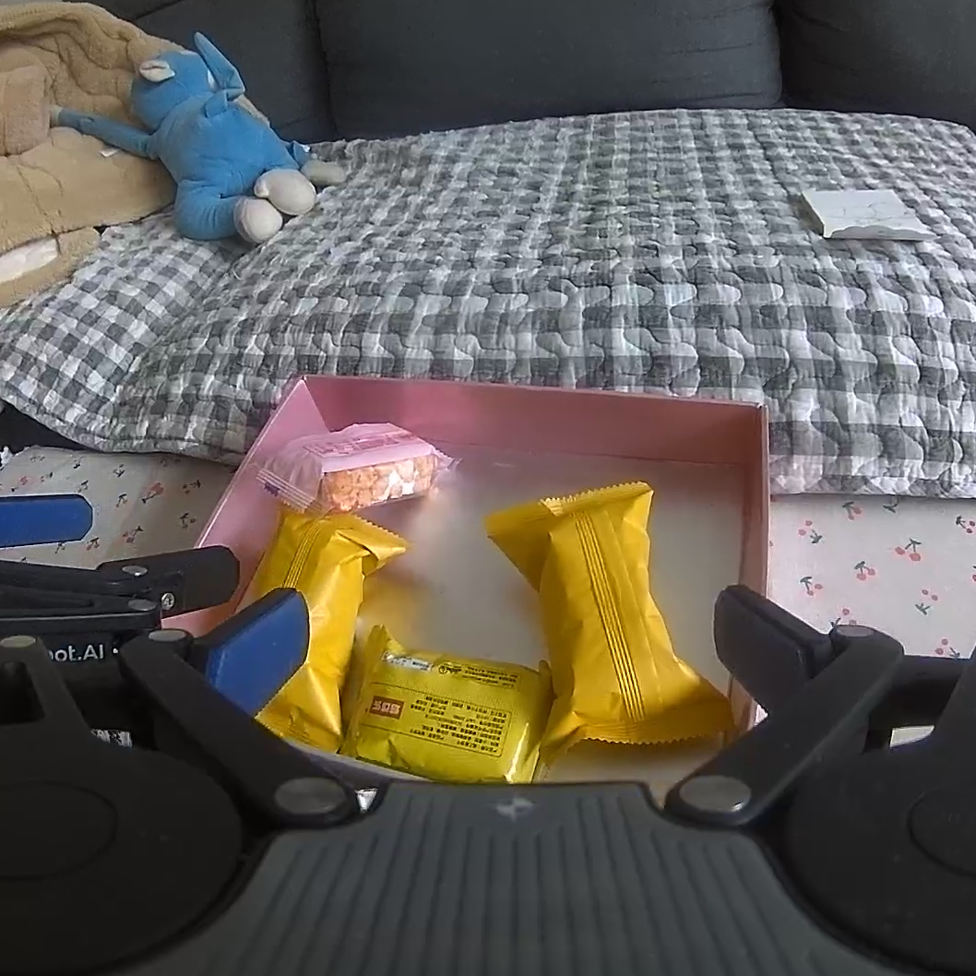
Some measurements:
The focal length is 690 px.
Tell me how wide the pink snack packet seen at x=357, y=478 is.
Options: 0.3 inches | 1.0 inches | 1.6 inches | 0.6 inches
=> 1.6 inches
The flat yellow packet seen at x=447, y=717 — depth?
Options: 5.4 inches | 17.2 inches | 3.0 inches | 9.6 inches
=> 9.6 inches
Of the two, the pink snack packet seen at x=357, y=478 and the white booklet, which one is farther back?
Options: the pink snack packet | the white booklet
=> the white booklet
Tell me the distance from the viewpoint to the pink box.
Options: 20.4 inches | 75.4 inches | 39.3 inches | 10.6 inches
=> 10.6 inches
